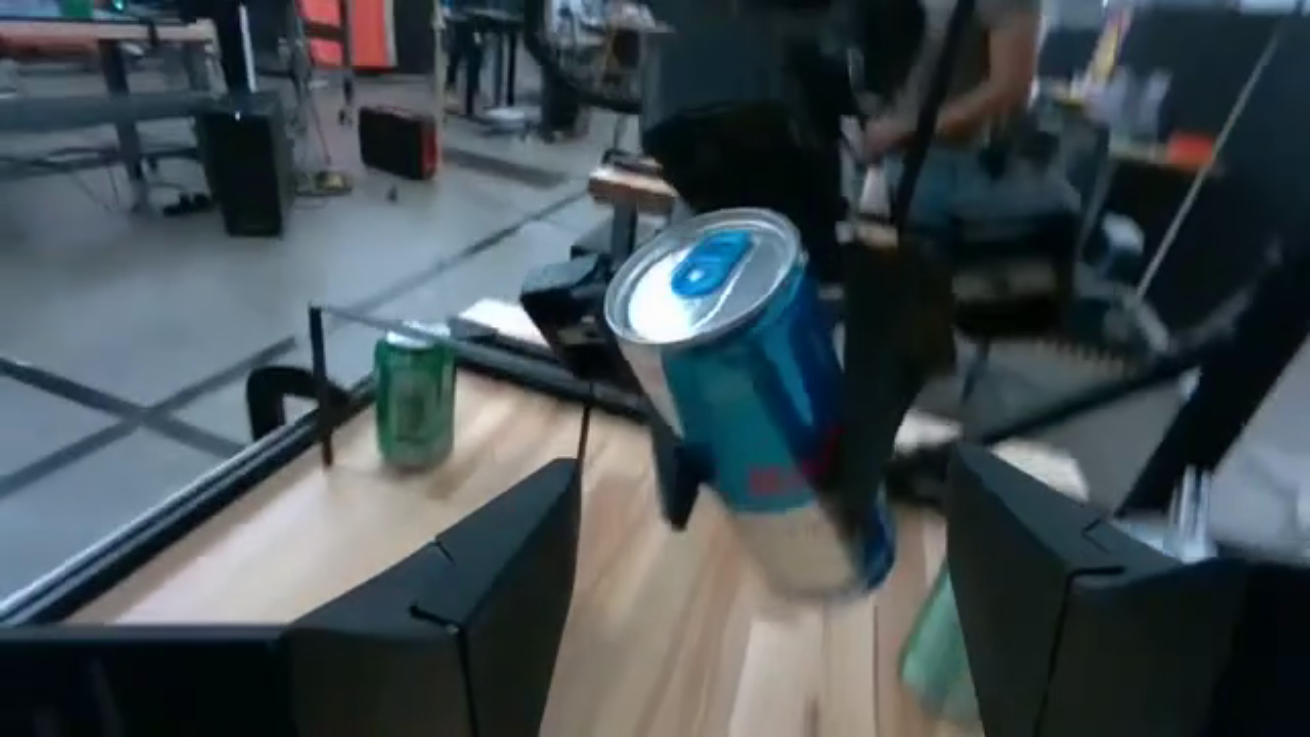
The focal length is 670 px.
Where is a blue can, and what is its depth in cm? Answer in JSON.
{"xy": [717, 316], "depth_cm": 15.9}
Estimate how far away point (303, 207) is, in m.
3.508
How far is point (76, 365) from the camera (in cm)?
202.3
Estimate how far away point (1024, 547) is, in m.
0.075
